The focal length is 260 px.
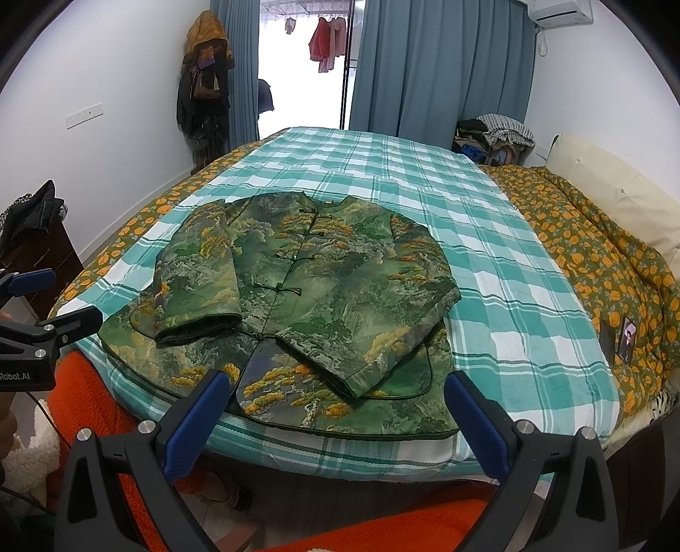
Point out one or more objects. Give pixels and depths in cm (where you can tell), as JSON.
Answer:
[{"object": "teal-and-white checked bedspread", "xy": [501, 289], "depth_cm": 51.5}, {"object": "orange-flowered olive quilt", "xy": [595, 255]}]

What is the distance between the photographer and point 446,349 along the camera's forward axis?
33.8 centimetres

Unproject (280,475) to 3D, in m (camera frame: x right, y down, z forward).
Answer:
(-0.152, 0.514, 0.594)

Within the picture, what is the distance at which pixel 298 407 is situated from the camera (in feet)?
0.942

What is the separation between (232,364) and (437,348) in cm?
27.8

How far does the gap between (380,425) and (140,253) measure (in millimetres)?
608

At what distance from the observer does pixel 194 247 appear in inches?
16.55

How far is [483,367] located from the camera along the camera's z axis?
357 millimetres

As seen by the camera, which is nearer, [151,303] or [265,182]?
[151,303]

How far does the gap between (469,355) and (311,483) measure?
0.560m

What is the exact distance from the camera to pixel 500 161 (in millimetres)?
1862

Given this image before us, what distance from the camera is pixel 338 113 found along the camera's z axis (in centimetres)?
240.2

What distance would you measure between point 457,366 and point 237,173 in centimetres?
95.3

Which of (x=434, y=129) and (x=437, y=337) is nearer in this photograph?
(x=437, y=337)

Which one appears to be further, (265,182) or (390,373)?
(265,182)

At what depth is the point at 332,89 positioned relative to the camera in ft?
7.267

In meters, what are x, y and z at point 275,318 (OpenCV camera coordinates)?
(-0.086, 0.037, 0.373)

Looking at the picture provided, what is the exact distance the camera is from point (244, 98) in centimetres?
198.3
